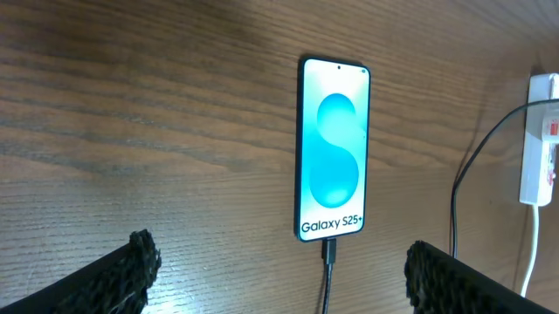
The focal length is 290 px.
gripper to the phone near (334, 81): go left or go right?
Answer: right
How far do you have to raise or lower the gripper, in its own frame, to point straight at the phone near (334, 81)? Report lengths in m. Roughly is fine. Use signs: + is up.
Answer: 0.02
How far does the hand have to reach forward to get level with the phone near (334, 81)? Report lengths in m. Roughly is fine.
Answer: 0.18
